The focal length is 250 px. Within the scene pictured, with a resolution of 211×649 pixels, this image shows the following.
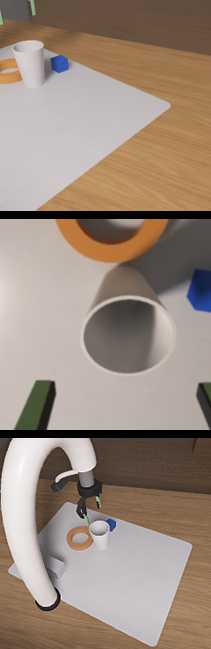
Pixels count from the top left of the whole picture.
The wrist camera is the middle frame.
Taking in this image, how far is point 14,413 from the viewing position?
420mm

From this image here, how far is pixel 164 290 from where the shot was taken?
0.301 meters

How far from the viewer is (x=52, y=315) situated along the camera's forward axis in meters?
0.323

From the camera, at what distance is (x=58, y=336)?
13.40 inches

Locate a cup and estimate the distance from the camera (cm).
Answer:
(126, 326), 28.2 cm

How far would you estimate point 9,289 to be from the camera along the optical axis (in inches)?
12.07

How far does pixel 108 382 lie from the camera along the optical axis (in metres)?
0.380

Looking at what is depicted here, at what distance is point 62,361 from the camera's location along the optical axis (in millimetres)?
362

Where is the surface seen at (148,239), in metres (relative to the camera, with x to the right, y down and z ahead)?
(0.044, -0.087, 0.246)

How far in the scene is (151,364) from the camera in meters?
0.226
